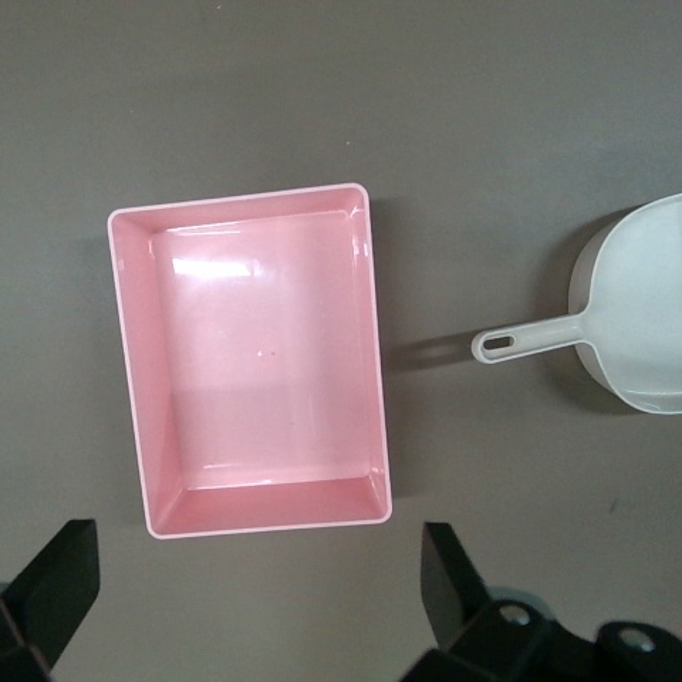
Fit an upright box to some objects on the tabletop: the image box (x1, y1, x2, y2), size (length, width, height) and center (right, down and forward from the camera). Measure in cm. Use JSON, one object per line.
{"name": "pink plastic tray", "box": [108, 185, 391, 538], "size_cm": [32.7, 24.9, 8.1], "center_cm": [-8.7, 2.2, 57.2]}

